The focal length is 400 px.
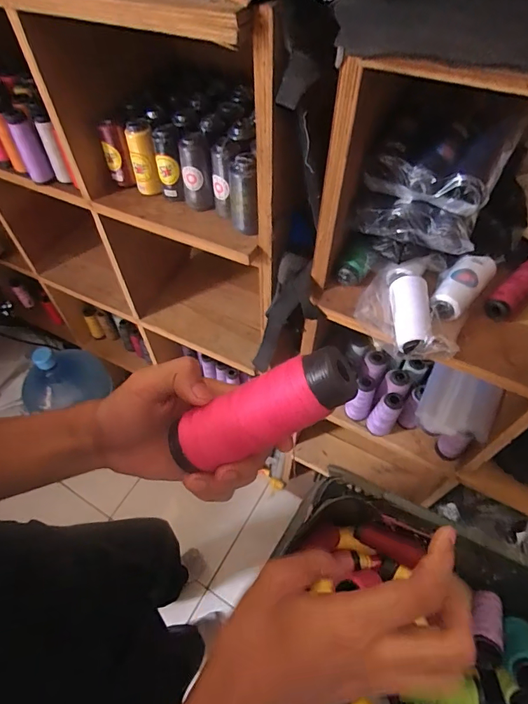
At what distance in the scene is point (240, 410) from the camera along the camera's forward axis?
227mm

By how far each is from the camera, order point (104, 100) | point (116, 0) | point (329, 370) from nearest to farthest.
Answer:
point (329, 370), point (116, 0), point (104, 100)

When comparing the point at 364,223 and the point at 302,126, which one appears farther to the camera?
the point at 364,223

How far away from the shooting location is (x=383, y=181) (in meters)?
0.538

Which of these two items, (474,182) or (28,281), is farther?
(28,281)

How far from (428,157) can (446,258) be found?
0.509ft

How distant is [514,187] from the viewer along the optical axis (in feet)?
1.889

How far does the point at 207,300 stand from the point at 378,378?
0.453 m

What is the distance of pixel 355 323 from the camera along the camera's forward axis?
61.4 cm

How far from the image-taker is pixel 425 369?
761 millimetres

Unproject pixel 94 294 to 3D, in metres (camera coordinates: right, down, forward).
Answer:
(-0.431, -0.143, 0.998)

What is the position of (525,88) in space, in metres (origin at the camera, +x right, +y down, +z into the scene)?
(0.197, -0.200, 0.329)

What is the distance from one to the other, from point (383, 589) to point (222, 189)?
0.575 m

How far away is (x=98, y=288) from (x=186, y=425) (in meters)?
0.877

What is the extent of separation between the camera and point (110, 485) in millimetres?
1418

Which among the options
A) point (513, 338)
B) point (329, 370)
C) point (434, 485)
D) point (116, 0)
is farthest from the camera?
point (434, 485)

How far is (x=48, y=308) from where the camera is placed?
4.260 feet

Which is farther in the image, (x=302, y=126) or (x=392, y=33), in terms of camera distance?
(x=302, y=126)

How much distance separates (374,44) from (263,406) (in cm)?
30.4

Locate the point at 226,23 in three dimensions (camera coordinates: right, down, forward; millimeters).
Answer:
(-38, -313, 399)

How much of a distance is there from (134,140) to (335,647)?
687 mm

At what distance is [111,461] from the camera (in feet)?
0.918

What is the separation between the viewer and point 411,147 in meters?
0.524
